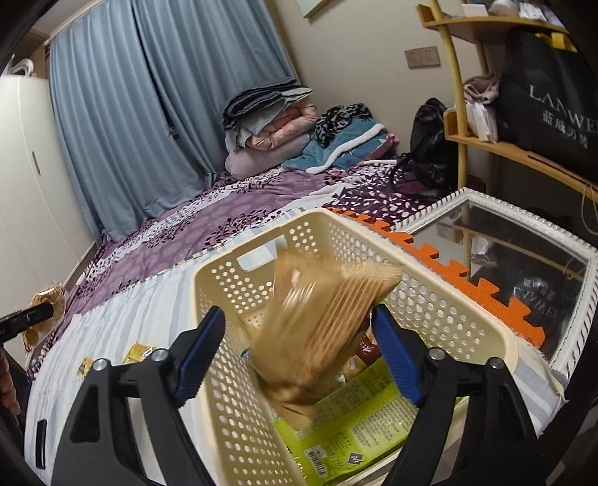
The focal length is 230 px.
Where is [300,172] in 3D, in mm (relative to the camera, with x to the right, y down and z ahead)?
(9, -370, 1116)

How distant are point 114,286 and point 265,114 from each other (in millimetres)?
1176

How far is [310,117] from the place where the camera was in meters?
1.201

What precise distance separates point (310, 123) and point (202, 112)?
76.4cm

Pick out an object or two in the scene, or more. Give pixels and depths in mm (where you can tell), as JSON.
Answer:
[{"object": "tan packet", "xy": [321, 322], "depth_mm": 117}, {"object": "white-framed mirror", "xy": [523, 269]}, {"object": "cream perforated basket", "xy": [449, 299], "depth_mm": 137}, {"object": "green packet", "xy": [359, 423], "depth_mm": 128}, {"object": "orange foam mat", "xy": [484, 295], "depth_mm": 214}]

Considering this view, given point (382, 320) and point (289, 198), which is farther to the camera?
point (289, 198)

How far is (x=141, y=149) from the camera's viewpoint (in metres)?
1.185

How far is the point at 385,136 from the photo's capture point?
39.66 inches

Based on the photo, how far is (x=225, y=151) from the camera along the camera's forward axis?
59.95 inches

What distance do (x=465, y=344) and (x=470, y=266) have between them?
20.7 cm

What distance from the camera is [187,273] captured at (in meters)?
0.532

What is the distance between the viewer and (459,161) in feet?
1.519

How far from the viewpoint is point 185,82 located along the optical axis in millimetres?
1117

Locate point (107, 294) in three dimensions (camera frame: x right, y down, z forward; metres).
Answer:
(-0.840, 0.209, 0.734)

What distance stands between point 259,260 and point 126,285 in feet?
2.607

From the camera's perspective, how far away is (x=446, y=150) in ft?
1.834

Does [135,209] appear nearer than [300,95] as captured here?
No

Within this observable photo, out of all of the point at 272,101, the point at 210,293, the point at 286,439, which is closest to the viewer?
the point at 286,439
